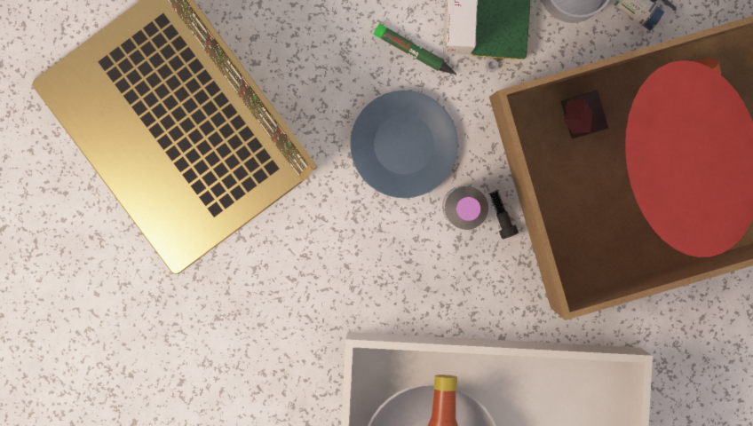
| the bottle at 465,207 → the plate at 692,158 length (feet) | 1 |
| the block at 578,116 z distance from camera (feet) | 9 |
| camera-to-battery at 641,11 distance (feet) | 9 |
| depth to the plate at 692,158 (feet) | 8 |
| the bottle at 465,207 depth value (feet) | 8 |
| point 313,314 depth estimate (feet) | 9 |
